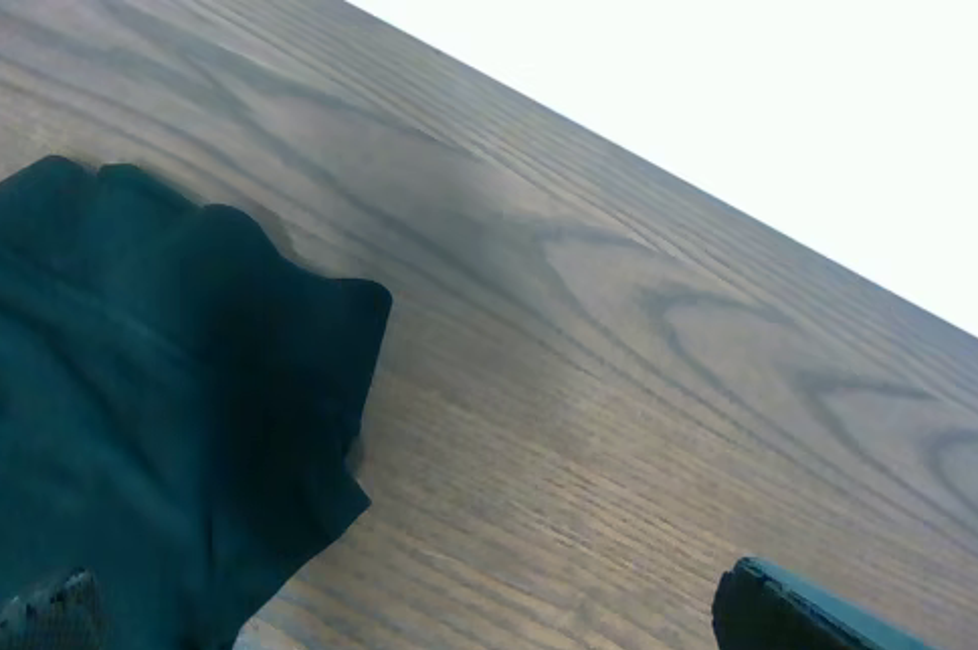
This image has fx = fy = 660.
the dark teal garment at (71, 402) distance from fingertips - 19.1 cm
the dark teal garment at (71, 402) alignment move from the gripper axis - left: 12.4 cm; down: 4.6 cm
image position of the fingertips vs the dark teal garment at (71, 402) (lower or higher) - lower
